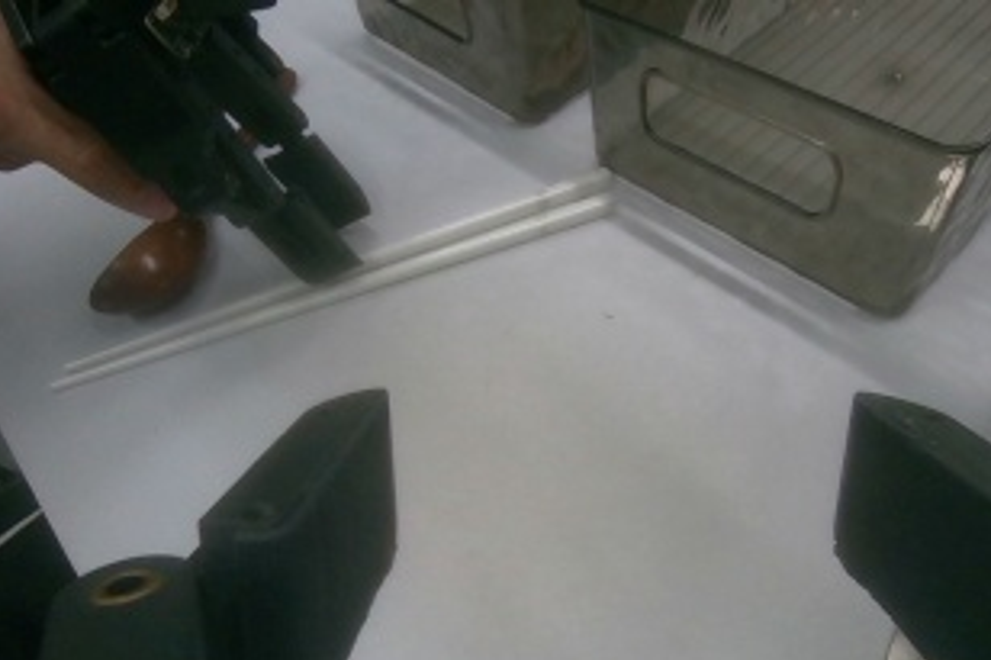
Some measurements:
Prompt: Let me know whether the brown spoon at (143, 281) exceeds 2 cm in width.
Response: Yes.

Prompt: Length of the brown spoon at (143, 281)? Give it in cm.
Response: 5

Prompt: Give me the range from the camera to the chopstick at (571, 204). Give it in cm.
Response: 31

